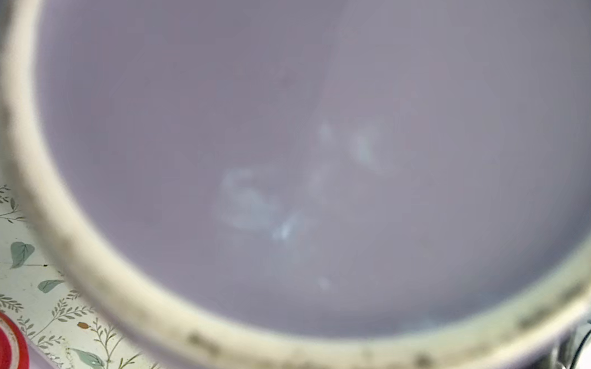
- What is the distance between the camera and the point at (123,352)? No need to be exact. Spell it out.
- thirty-five centimetres
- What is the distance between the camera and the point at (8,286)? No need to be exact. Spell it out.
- thirty-two centimetres
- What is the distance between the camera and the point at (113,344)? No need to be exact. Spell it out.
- thirty-five centimetres
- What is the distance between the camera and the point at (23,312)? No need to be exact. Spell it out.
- thirty-two centimetres
